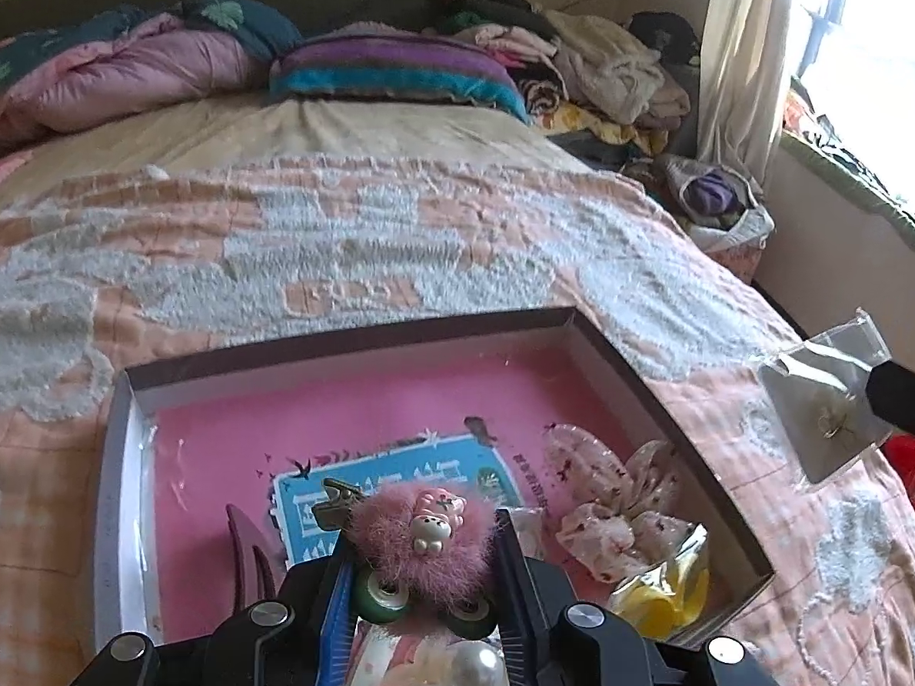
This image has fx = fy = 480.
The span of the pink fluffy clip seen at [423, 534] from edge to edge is 3.1cm.
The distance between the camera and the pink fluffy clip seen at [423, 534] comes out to 9.8cm.
